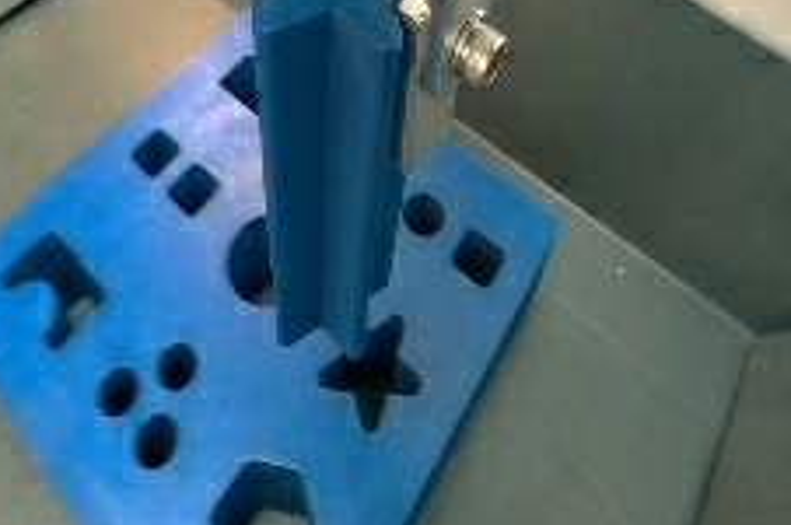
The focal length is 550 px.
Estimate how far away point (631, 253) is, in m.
0.339
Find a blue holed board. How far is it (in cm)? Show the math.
Pixel: (120, 323)
Opposite edges: (20, 215), (431, 475)
Size in pixels = √((431 - 20)² + (475 - 215)²) = 486 px
Physical size ≈ 23.1 cm
Depth = focal length × physical size / size in pixels = 550 × 23.1 / 486 = 26.1 cm
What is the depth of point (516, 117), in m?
0.363
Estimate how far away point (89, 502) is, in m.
0.219
